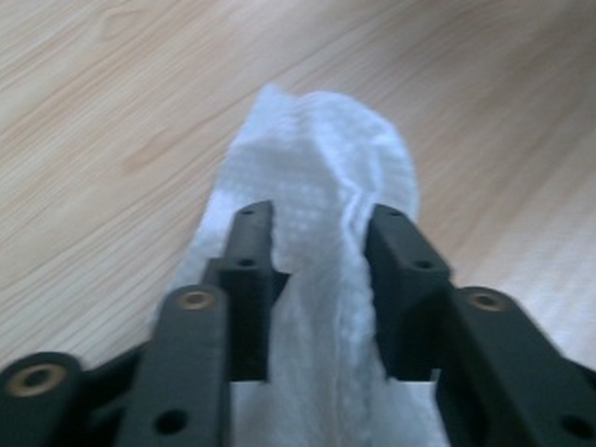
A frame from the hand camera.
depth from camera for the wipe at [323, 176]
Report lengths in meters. 0.100
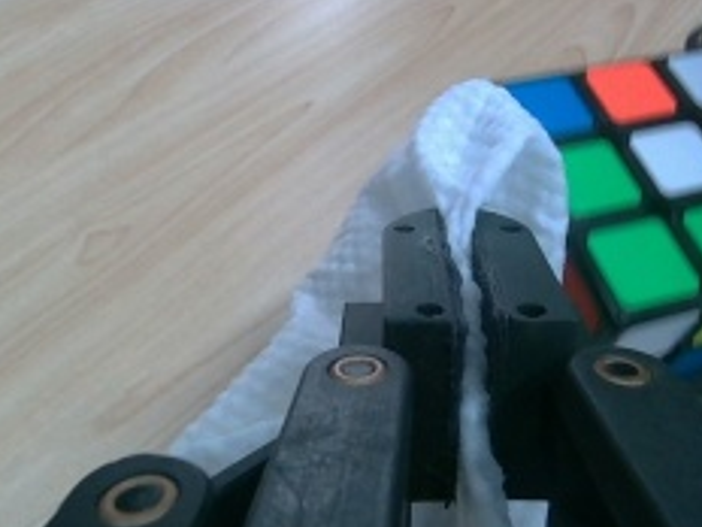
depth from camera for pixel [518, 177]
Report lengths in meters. 0.100
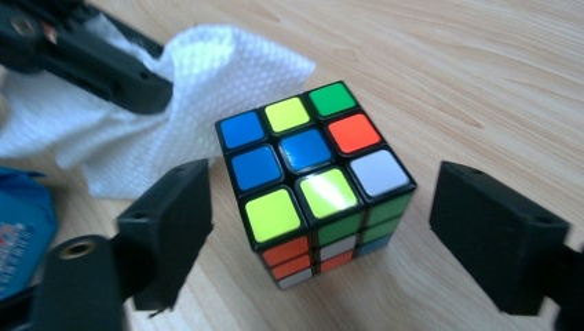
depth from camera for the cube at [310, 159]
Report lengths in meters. 0.097
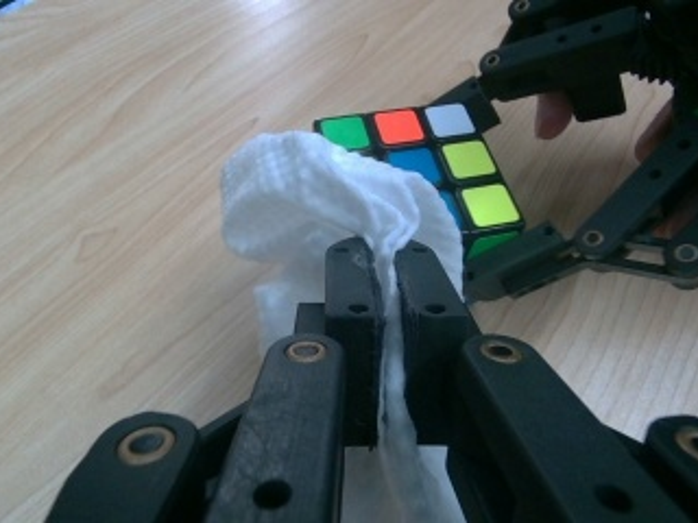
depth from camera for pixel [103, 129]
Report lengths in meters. 0.237
